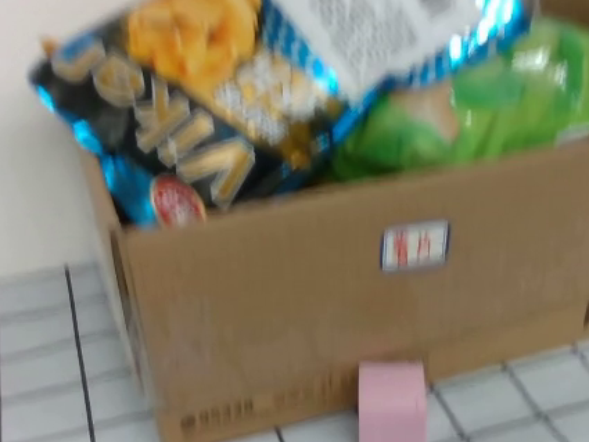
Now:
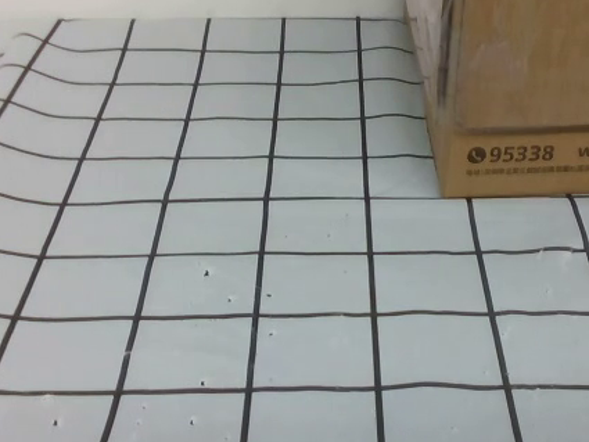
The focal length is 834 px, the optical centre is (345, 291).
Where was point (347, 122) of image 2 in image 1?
[69, 388]
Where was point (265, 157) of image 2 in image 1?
out of view
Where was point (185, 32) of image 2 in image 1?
out of view
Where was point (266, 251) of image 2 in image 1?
out of view
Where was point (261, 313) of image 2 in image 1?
out of view
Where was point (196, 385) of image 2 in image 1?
out of view
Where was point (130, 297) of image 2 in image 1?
out of view
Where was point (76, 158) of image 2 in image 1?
out of view
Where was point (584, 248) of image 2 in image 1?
out of view
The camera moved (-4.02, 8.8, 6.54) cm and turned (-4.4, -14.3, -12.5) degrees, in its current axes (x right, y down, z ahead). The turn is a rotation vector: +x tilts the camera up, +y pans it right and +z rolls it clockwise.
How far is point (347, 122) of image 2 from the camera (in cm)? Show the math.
Same point in image 1: (69, 388)
Lens distortion: small
Without the rotation = (69, 388) rotated by (4.4, 14.3, 12.5) degrees = (279, 284)
Disparity in y = 284 − 122 = 162 px
Pixels from centre = 284 − 291 = -7 px
Depth = (focal length × move down − pixels from centre × move ahead) / disparity = (834 × 8.8 − (-7) × 6.54) / 162 = (7339.2 − (-45.78)) / 162 = 7384.98 / 162 = 45.6 cm
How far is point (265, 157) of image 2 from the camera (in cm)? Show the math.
Same point in image 1: out of view, so can't triangulate
Estimated depth ≈ 42.8 cm
